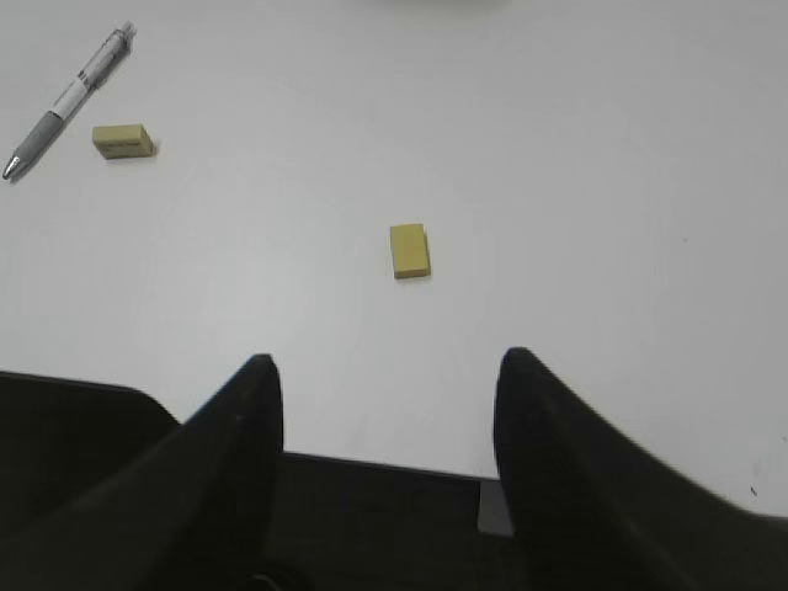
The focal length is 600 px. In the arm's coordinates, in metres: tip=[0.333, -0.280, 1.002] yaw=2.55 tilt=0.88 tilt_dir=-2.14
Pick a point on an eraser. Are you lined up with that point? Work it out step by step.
Eraser: at (409, 239)
Going straight down, the gripper lands at: (397, 543)
Offset right in the image ≈ 0.010 m
Offset up in the image ≈ 0.151 m
Image right, in the arm's axes = (cos(yaw), sin(yaw)) = (cos(2.55), sin(2.55)) = (-0.830, 0.558)
Image up, in the arm's axes = (-sin(yaw), cos(yaw)) = (-0.558, -0.830)
Move = offset right × image right + offset up × image up = 0.010 × (-0.830, 0.558) + 0.151 × (-0.558, -0.830) = (-0.093, -0.120) m
Target = tip + move = (0.333, -0.280) + (-0.093, -0.120) = (0.240, -0.400) m
Length of the move = √((-0.093)² + (-0.120)²) = 0.152 m
Lined up (within 0.02 m)? 0.152 ≥ 0.02, so no
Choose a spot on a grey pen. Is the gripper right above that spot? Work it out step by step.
Grey pen: at (116, 46)
Going straight down, the gripper lands at: (397, 543)
Offset right in the image ≈ -0.198 m
Offset up in the image ≈ 0.313 m
Image right, in the arm's axes = (cos(yaw), sin(yaw)) = (cos(2.55), sin(2.55)) = (-0.830, 0.558)
Image up, in the arm's axes = (-sin(yaw), cos(yaw)) = (-0.558, -0.830)
Move = offset right × image right + offset up × image up = -0.198 × (-0.830, 0.558) + 0.313 × (-0.558, -0.830) = (-0.010, -0.370) m
Target = tip + move = (0.333, -0.280) + (-0.010, -0.370) = (0.323, -0.650) m
Length of the move = √((-0.010)² + (-0.370)²) = 0.370 m
Lined up (within 0.02 m)? 0.370 ≥ 0.02, so no
